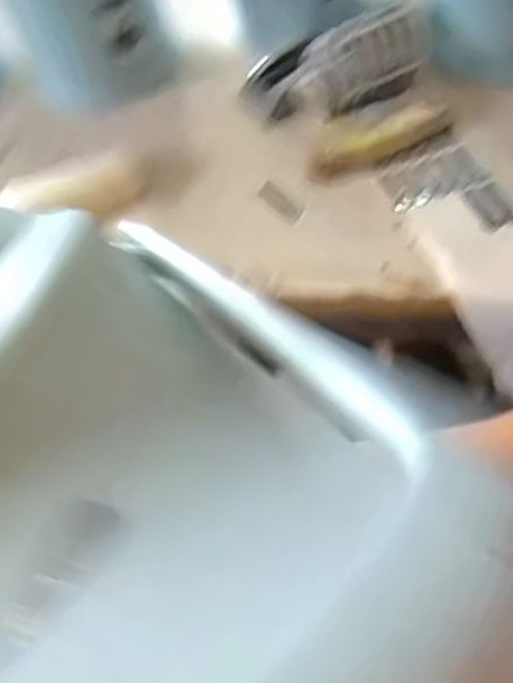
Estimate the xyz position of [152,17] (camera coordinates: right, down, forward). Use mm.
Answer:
(-102, -333, 730)

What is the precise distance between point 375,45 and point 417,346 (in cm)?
28.0

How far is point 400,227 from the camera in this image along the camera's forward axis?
59.7 cm

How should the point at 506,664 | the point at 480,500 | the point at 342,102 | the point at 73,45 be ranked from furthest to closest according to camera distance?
the point at 73,45 > the point at 342,102 > the point at 480,500 > the point at 506,664

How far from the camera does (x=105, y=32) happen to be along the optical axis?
2.281ft

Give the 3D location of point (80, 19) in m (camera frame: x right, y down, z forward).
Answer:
(-0.160, -0.304, 0.683)

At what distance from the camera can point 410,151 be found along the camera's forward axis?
25.12 inches

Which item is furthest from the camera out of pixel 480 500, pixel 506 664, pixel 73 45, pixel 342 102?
pixel 73 45

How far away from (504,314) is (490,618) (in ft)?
0.883

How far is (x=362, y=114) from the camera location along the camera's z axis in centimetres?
63.7

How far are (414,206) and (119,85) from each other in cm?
33.8

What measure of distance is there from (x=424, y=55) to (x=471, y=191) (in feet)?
0.506

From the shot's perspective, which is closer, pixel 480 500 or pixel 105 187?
pixel 480 500

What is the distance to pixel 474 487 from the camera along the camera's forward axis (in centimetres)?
39.2

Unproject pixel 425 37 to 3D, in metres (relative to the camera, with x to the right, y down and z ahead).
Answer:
(0.161, -0.290, 0.638)

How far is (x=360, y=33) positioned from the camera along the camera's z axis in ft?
2.008

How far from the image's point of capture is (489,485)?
38.8 cm

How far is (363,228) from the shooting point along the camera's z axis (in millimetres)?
606

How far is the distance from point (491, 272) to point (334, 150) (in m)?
0.183

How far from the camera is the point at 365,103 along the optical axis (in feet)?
2.098

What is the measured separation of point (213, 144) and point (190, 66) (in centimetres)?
15.4
